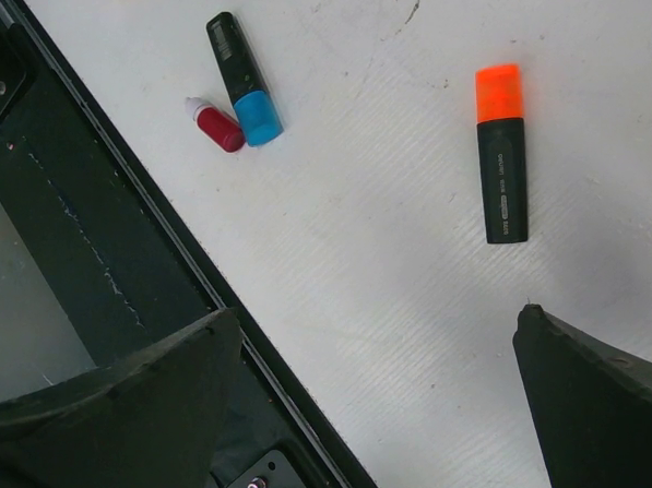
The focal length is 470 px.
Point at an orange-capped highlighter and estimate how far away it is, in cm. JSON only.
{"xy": [500, 105], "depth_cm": 27.6}
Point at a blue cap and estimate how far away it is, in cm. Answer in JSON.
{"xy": [256, 112], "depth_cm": 33.6}
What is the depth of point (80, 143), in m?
0.420
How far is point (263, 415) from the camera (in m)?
0.356
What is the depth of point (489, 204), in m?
0.283
